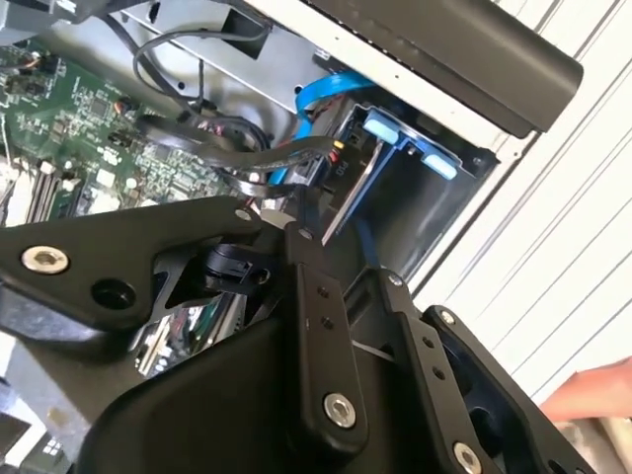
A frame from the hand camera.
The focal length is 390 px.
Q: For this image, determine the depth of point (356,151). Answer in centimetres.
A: Approximately 18.8 cm
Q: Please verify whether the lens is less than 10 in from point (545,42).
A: Yes
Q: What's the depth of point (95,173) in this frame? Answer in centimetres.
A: Approximately 33.3 cm
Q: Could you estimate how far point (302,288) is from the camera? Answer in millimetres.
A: Approximately 92 mm
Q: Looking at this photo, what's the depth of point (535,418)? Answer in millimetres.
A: Approximately 87 mm
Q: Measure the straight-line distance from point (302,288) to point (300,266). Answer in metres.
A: Approximately 0.011 m
